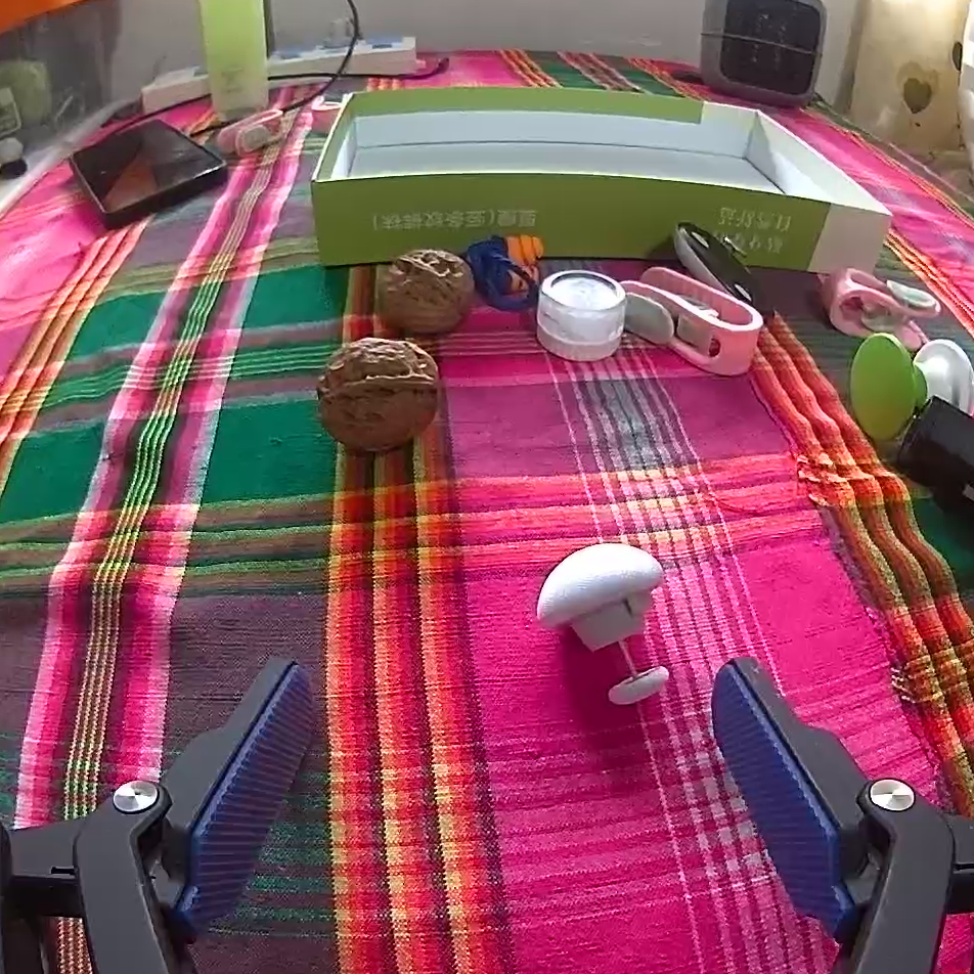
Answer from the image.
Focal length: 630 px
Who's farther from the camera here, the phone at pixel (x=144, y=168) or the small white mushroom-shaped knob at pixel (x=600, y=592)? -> The phone.
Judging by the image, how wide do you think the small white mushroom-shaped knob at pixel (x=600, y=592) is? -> Approx. 0.020 m.
